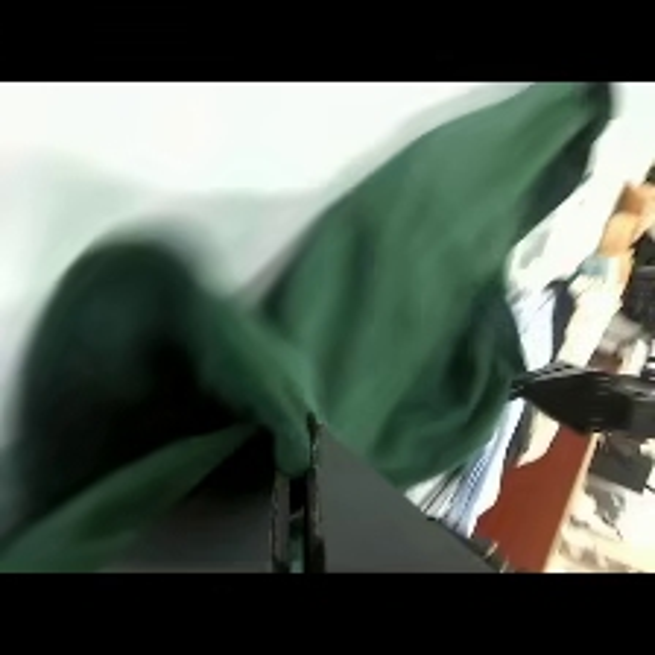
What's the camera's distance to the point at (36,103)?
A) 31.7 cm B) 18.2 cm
B
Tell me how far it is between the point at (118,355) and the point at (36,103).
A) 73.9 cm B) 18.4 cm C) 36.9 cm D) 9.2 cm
D
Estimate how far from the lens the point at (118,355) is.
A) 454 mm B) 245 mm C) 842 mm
B
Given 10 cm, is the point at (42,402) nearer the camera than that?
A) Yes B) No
B
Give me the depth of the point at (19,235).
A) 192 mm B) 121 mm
A
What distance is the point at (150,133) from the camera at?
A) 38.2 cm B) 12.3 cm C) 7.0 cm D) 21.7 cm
D
